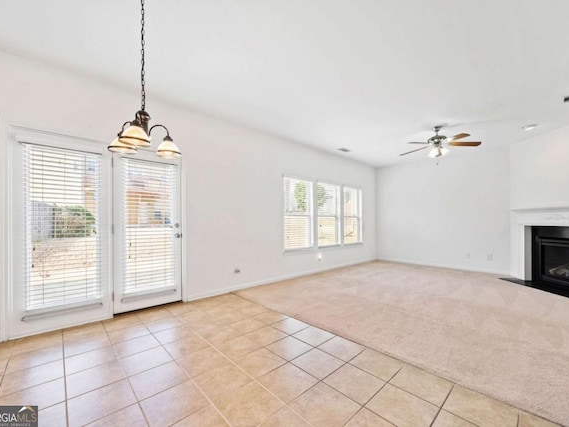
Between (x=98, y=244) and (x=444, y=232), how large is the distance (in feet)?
22.7

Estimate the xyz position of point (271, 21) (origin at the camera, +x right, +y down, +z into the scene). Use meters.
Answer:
(-0.11, -1.61, 2.12)

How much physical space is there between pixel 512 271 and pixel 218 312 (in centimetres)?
585

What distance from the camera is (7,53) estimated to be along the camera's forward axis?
8.64 ft

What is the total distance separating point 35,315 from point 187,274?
157cm

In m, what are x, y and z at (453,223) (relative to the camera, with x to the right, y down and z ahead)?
(4.14, 0.24, 6.02)

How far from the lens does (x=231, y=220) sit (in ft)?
14.1

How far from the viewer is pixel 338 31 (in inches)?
87.0

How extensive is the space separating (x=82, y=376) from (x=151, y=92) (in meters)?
3.12

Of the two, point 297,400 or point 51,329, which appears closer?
point 297,400

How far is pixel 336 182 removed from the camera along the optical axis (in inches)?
248

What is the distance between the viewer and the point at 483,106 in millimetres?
3453

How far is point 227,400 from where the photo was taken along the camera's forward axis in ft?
5.64

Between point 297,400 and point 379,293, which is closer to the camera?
point 297,400

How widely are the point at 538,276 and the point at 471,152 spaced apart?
2.83 metres

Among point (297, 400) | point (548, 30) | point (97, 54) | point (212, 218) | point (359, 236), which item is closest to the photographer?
point (297, 400)

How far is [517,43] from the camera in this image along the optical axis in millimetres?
2234

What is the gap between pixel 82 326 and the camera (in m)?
2.96

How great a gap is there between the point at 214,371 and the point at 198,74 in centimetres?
300

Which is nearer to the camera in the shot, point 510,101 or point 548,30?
point 548,30

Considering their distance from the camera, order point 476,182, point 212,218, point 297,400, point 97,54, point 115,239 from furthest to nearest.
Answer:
1. point 476,182
2. point 212,218
3. point 115,239
4. point 97,54
5. point 297,400

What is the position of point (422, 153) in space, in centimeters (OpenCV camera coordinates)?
(329, -143, 588)

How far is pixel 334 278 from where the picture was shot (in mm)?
5129
